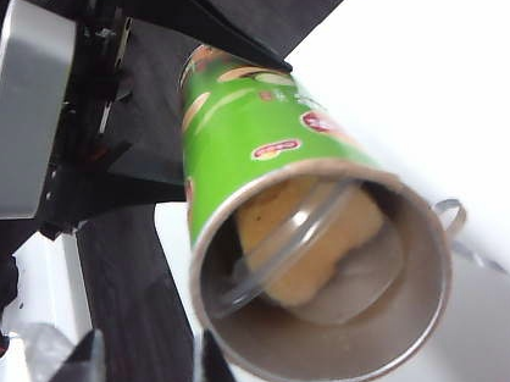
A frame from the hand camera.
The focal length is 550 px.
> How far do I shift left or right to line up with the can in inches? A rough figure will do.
Roughly 1 in right for the can.
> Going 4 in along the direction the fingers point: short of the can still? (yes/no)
no
